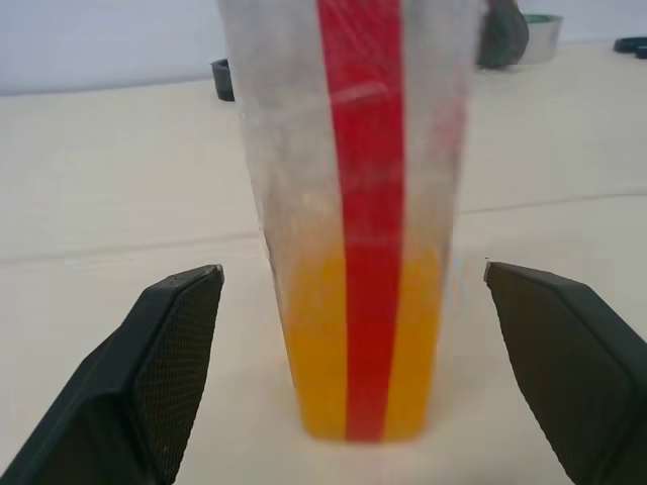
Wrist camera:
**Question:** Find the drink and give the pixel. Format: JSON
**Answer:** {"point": [364, 345]}

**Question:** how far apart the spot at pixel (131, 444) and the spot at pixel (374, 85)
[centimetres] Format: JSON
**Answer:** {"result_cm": 7.2}

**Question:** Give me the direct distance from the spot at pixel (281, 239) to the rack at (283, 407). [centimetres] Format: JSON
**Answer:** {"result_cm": null}

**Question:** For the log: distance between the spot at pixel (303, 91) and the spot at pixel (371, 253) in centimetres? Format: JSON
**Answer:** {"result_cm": 3.6}

